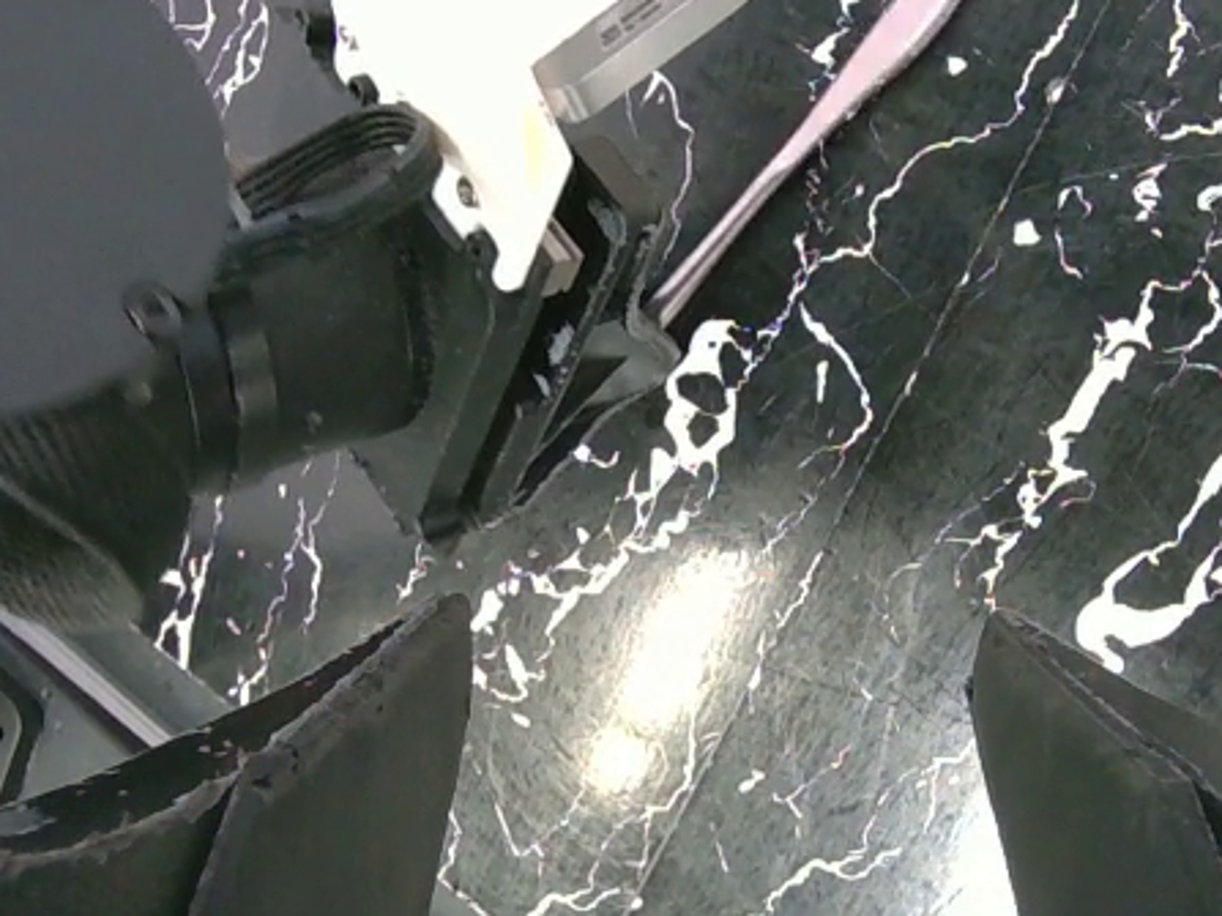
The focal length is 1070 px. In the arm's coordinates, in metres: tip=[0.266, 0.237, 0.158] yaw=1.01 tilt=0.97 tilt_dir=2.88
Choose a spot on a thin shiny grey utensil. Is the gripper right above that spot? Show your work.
Thin shiny grey utensil: pixel (925, 4)
Spot straight below the gripper: (937, 588)
Gap right in the picture: about 0.001 m
Gap up in the picture: about 0.153 m
Picture right, in the arm's axes = (cos(yaw), sin(yaw)) = (cos(1.01), sin(1.01)) = (0.532, 0.847)
Picture up, in the arm's axes = (-sin(yaw), cos(yaw)) = (-0.847, 0.532)
Move = gap right * picture right + gap up * picture up = 0.001 * (0.532, 0.847) + 0.153 * (-0.847, 0.532) = (-0.129, 0.082) m
Target = tip + move = (0.266, 0.237) + (-0.129, 0.082) = (0.137, 0.319) m
Length of the move = sqrt((-0.129)^2 + 0.082^2) = 0.153 m
Lined up (within 0.02 m)? 0.153 >= 0.02, so no
